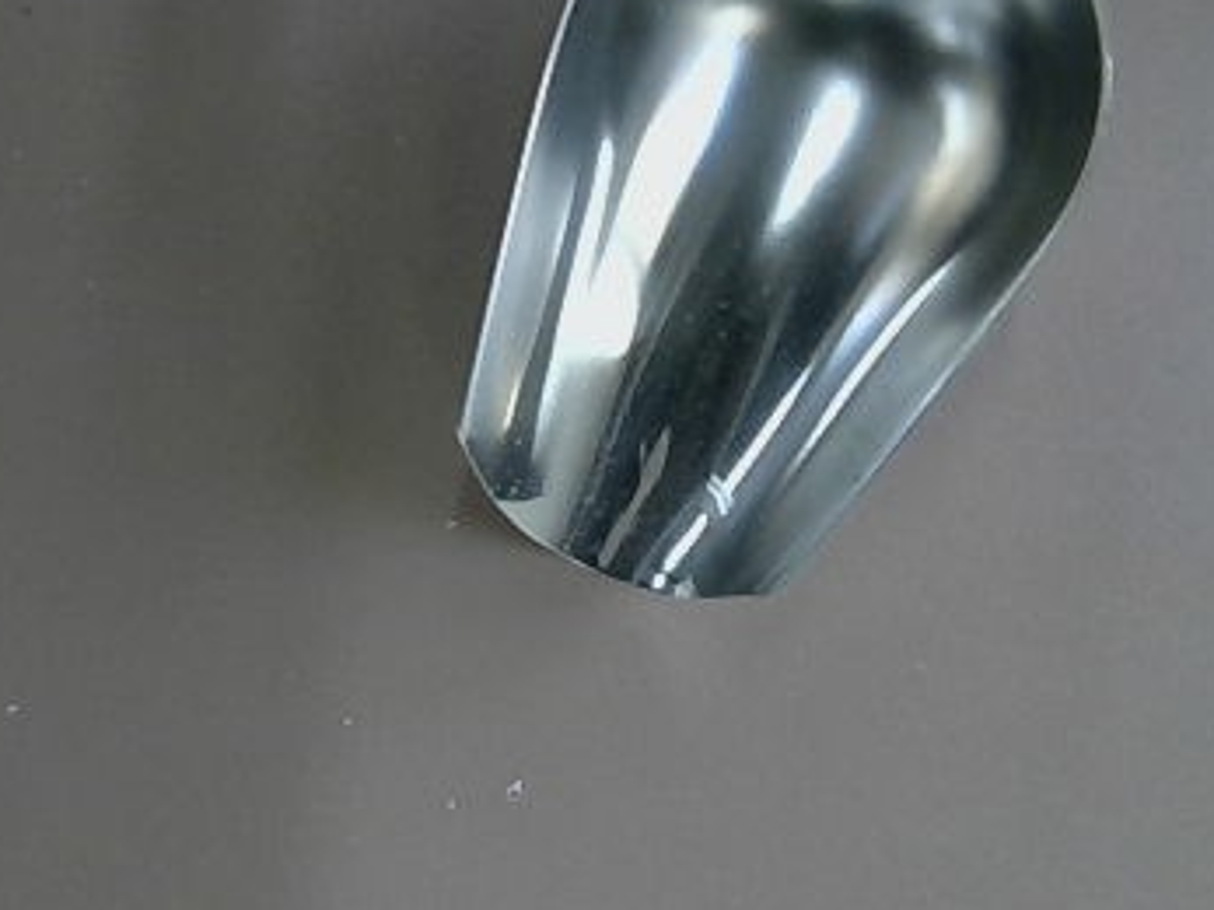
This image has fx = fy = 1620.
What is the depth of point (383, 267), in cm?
32.4
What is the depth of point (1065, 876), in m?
0.33
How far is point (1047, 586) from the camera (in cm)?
33.0
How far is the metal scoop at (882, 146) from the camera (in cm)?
29.0
